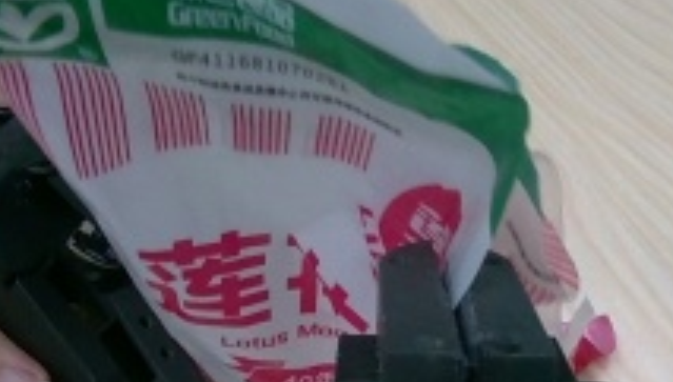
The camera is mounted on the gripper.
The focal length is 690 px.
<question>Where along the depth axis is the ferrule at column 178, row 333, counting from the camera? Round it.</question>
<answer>I don't see the ferrule anywhere in the frame.</answer>
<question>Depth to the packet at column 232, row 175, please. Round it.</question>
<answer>Close to 4 inches.</answer>
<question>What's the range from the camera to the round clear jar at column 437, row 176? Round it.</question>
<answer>I can't find the round clear jar in this picture.</answer>
